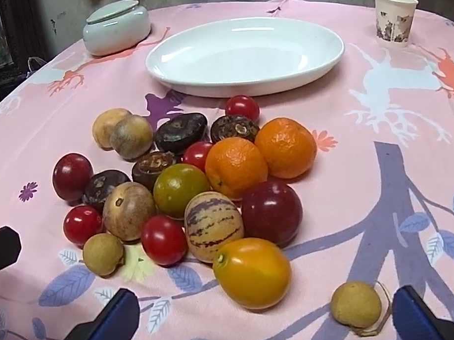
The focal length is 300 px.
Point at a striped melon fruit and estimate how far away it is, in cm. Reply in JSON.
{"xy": [214, 223], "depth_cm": 16.7}
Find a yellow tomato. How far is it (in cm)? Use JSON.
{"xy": [252, 270], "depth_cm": 15.0}
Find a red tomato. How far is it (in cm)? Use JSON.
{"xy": [164, 243], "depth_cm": 17.9}
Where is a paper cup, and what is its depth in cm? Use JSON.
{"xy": [395, 11], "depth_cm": 36.4}
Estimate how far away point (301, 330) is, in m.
0.160
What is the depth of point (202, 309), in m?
0.170
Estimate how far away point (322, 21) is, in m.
0.475
